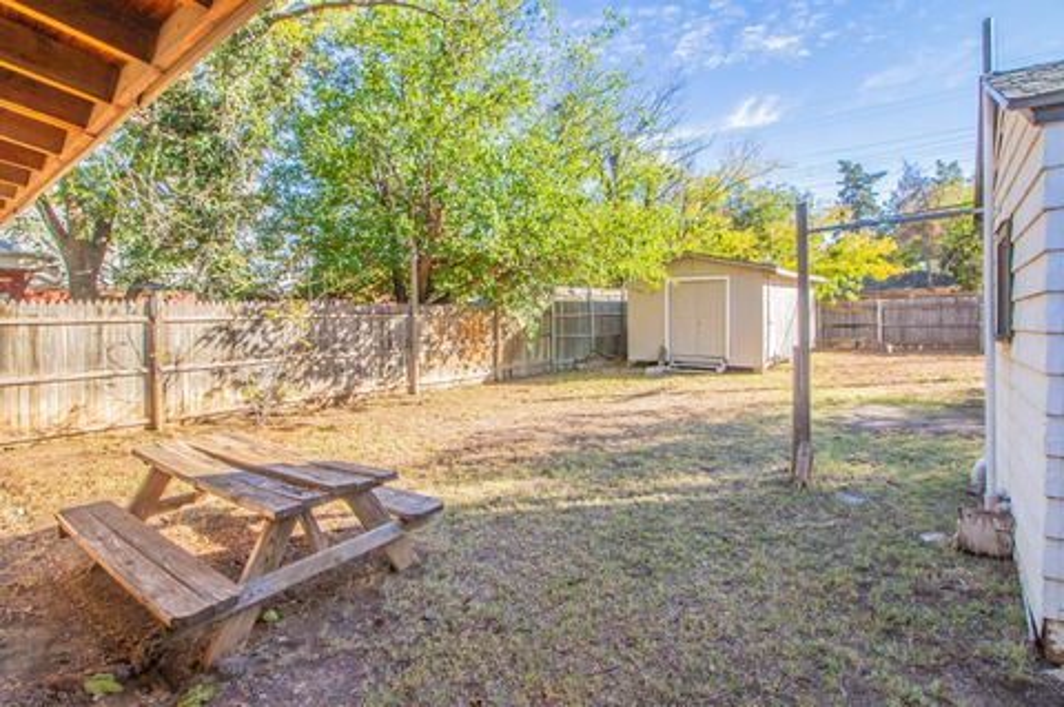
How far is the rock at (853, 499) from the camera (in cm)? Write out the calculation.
Edge pixels: (835, 496), (867, 501)
Physical span ≈ 22.8 cm
Span in pixels = √((867 − 835)² + (501 − 496)²) = 32 px
Focal length ≈ 570 px
Distance from the camera = focal length × physical span / span in pixels = 570 × 22.8 / 32 = 406.1 cm
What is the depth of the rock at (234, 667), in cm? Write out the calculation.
Edge pixels: (216, 672), (253, 660)
Physical span ≈ 14.6 cm
Span in pixels = √((253 − 216)² + (672 − 660)²) = 39 px
Distance from the camera = focal length × physical span / span in pixels = 570 × 14.6 / 39 = 213.4 cm
